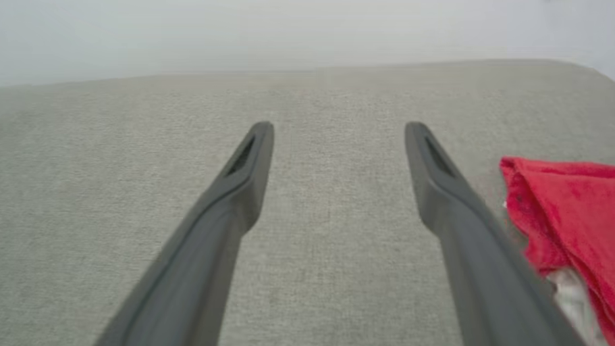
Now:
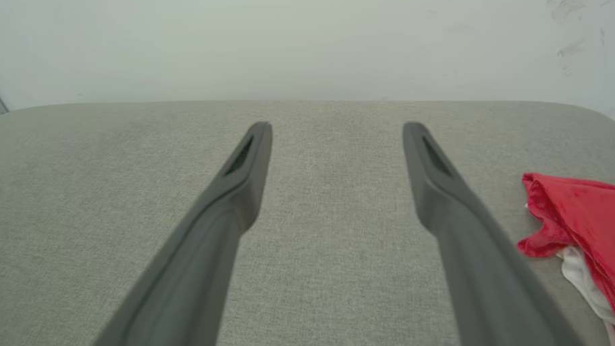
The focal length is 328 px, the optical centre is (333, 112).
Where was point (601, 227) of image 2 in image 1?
[610, 243]
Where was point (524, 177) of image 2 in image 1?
[503, 162]
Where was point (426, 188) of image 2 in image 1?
on the gripper
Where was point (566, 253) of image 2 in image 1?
[560, 280]
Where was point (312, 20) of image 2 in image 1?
out of view
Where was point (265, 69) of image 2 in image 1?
[202, 35]
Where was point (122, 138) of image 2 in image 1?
[4, 134]
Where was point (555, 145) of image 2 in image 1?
[542, 114]
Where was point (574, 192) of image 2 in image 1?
[572, 189]
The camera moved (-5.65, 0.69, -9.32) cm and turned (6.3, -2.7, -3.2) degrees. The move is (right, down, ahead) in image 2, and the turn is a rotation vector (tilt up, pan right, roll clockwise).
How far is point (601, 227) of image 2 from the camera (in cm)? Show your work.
Match in image 1: (610, 243)
Lens distortion: too large to triangulate
Depth by eye ≈ 24.6 cm
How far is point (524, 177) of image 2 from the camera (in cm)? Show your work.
Match in image 1: (503, 162)
Lens distortion: small
Corrected for the turn = (503, 162) rotated by (-6.3, 2.7, 3.2) degrees = (523, 212)
Parallax in y = 212 - 177 = 35 px
Pixels from centre = 212 - 112 = 100 px
Depth = (focal length · move down - pixels from centre · move ahead) / parallax = (328 · 0.69 - 100 · (-9.32)) / 35 = (226.32 - (-932)) / 35 = 1158.32 / 35 = 33.1 cm
